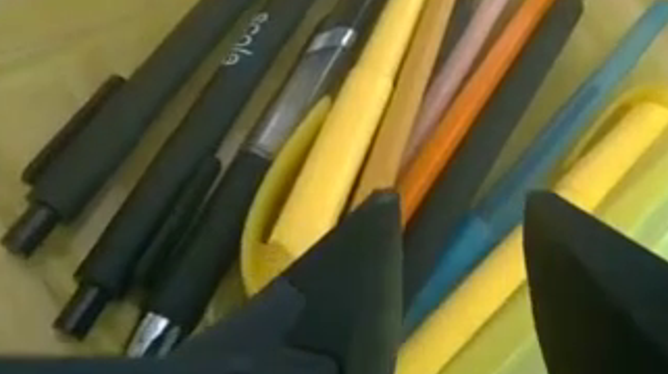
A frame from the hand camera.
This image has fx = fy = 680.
depth from camera for the surface at (587, 21)
Answer:
around 8.1 inches
Which is further into the scene, the surface at (500, 28) or the surface at (279, 82)?
Answer:
the surface at (500, 28)
What's the camera's distance to the surface at (500, 343)?
Answer:
around 5.9 inches
What depth would a depth sensor at the camera report for the surface at (502, 321)?
Answer:
around 6.0 inches
I need the actual distance from the surface at (502, 321) to the surface at (500, 28), not the on-screen one.
Answer:
around 3.3 inches
How far from the camera would you say the surface at (36, 71) is?
Answer:
around 5.9 inches
Say whether the surface at (477, 266) is located less than 4 inches from the camera that shot this. True or false?
Answer:
false
Not the pixel distance, the real one: how far is the surface at (477, 266) from the surface at (279, 82)?
Answer:
around 2.5 inches
